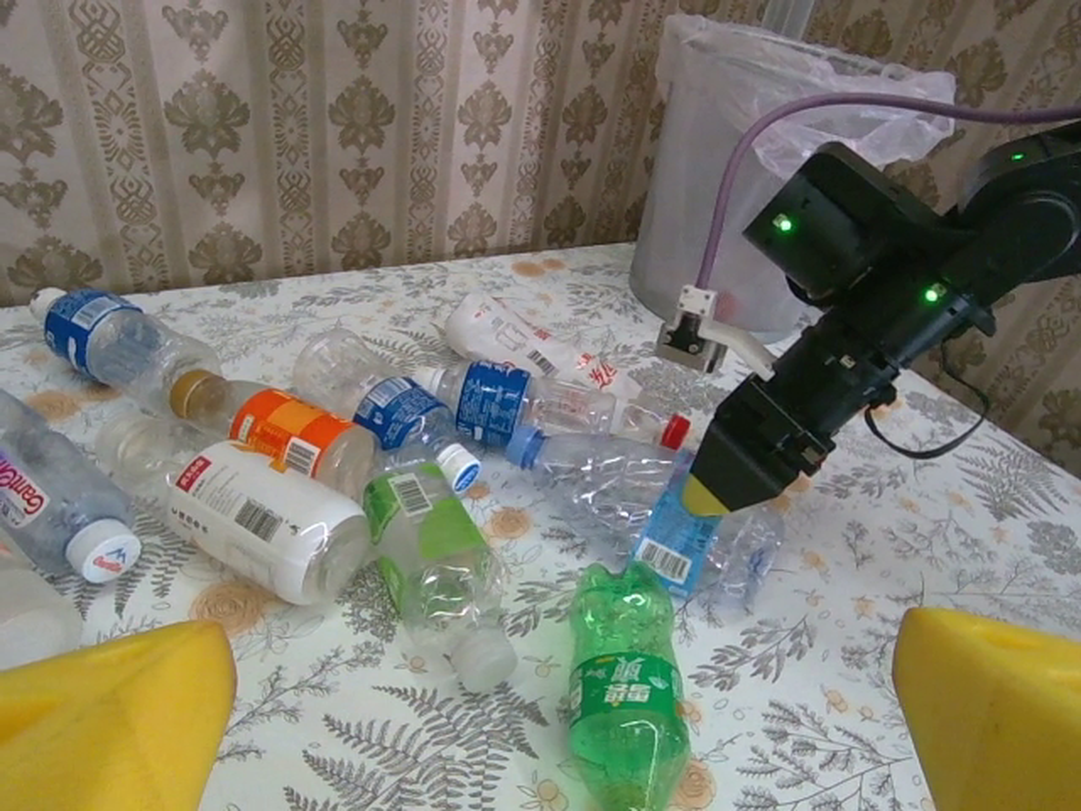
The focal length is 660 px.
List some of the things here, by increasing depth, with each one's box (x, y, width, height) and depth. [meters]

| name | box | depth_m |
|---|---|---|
| green plastic bottle | [571, 561, 120, 250] | 0.313 |
| white plastic bottle | [0, 547, 83, 124] | 0.318 |
| clear bottle green label | [571, 652, 111, 73] | 0.328 |
| white plastic bottle | [96, 416, 276, 189] | 0.357 |
| clear bottle white label | [0, 451, 49, 78] | 0.359 |
| clear bottle white label | [167, 441, 196, 160] | 0.359 |
| white plastic bottle | [0, 390, 140, 193] | 0.359 |
| white plastic bottle | [363, 449, 154, 244] | 0.367 |
| clear bottle green label | [363, 465, 123, 143] | 0.389 |
| clear bottle orange label | [230, 389, 125, 87] | 0.430 |
| clear bottle blue label | [353, 377, 93, 72] | 0.464 |
| clear bottle blue label | [44, 289, 96, 88] | 0.479 |
| white plastic bottle | [29, 289, 192, 125] | 0.480 |
| clear bottle blue label | [456, 362, 74, 84] | 0.498 |
| white plastic bottle | [414, 362, 277, 87] | 0.498 |
| white plastic bottle | [294, 328, 186, 165] | 0.508 |
| white plastic bottle | [444, 292, 198, 108] | 0.591 |

